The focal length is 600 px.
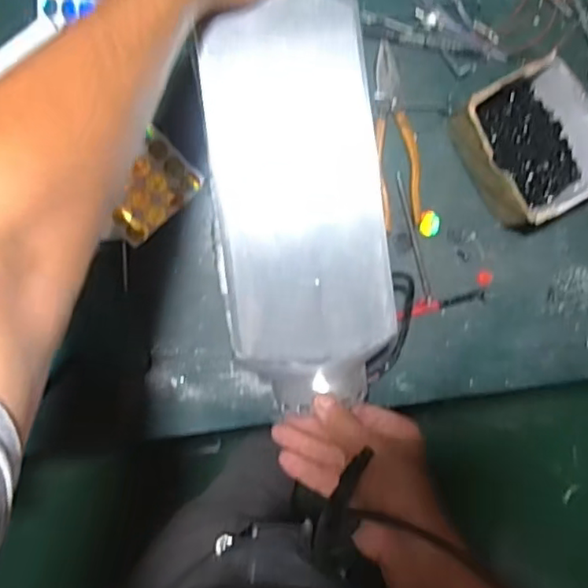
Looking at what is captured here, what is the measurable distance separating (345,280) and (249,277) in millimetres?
75

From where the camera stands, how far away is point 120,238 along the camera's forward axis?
25.43 inches

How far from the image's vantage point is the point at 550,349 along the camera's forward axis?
677mm

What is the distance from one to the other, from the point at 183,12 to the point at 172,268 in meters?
0.326

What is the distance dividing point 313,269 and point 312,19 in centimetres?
19.4

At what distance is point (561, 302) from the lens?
67.4 centimetres

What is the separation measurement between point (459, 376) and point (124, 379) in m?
0.358

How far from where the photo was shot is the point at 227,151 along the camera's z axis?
0.461 meters

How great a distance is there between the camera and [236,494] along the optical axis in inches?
37.29

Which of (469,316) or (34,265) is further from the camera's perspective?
(469,316)

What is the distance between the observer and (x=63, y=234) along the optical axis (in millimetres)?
288

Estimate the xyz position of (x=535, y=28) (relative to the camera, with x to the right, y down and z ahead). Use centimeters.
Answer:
(28.2, -31.0, 65.0)

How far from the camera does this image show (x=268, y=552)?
49.1cm

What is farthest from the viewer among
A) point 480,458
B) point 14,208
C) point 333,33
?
point 480,458

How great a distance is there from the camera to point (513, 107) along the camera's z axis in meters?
0.626

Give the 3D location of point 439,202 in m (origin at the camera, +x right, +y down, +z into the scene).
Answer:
(0.166, -0.105, 0.659)

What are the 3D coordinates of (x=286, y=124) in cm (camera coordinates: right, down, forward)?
(-0.4, -13.3, 45.8)

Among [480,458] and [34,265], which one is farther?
[480,458]

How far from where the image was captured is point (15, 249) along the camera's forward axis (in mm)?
264

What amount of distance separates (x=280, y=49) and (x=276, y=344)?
0.741 feet

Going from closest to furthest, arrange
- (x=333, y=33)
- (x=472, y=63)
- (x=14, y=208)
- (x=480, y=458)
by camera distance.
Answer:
(x=14, y=208) < (x=333, y=33) < (x=472, y=63) < (x=480, y=458)

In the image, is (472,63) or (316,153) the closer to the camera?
(316,153)

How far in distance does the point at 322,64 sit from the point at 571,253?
39.4 cm
